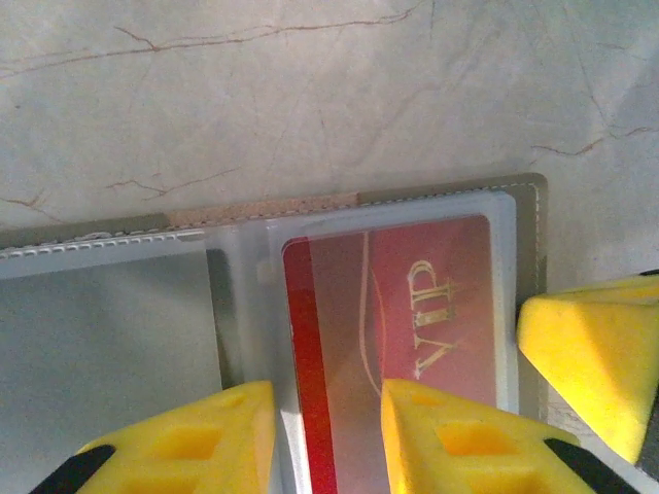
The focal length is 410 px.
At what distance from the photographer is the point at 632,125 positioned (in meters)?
0.131

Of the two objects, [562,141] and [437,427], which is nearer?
[437,427]

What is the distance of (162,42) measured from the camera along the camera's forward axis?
8.2 centimetres

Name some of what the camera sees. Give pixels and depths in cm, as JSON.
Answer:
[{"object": "card holder", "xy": [310, 211], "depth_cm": 9.7}, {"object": "red VIP credit card", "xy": [412, 298], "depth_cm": 9.8}]

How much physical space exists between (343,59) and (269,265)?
5.2 cm

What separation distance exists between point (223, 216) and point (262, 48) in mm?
38

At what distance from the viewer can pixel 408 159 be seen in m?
0.105

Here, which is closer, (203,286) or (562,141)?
(203,286)

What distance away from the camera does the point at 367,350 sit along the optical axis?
9.5cm

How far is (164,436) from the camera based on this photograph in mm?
68

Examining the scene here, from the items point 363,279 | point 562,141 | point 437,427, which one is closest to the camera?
point 437,427

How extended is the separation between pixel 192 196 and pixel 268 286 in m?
0.026

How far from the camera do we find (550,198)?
0.123 meters

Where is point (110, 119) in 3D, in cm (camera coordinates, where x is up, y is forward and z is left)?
(2.6, 8.1, 4.3)

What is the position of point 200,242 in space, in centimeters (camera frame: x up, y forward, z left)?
(0.1, 8.7, 2.7)

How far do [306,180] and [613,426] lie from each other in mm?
86

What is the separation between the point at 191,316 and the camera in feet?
0.283

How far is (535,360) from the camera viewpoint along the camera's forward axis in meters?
0.108
